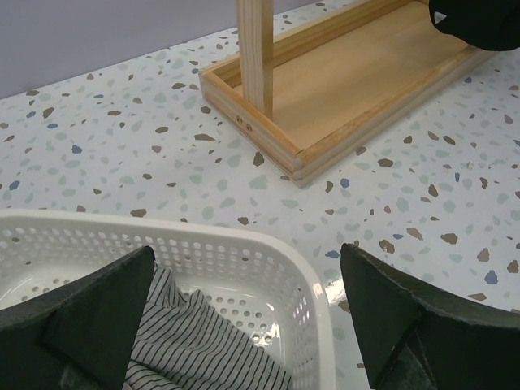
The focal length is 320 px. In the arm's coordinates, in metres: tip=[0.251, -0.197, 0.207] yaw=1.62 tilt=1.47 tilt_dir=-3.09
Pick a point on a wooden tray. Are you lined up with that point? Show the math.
Wooden tray: pixel (314, 91)
Spot straight below the gripper: (259, 340)
Offset right in the picture ~ 0.090 m
Offset up in the picture ~ 0.380 m
Picture right, in the arm's axes = (cos(yaw), sin(yaw)) = (cos(1.62), sin(1.62)) = (-0.049, 0.999)
Picture up, in the arm's axes = (-sin(yaw), cos(yaw)) = (-0.999, -0.049)
Move = offset right * picture right + offset up * picture up = 0.090 * (-0.049, 0.999) + 0.380 * (-0.999, -0.049) = (-0.384, 0.071) m
Goal = tip + move = (0.251, -0.197) + (-0.384, 0.071) = (-0.133, -0.126) m
Distance to move = sqrt((-0.384)**2 + 0.071**2) = 0.391 m
Lined up (within 0.02 m)? 0.391 >= 0.02, so no
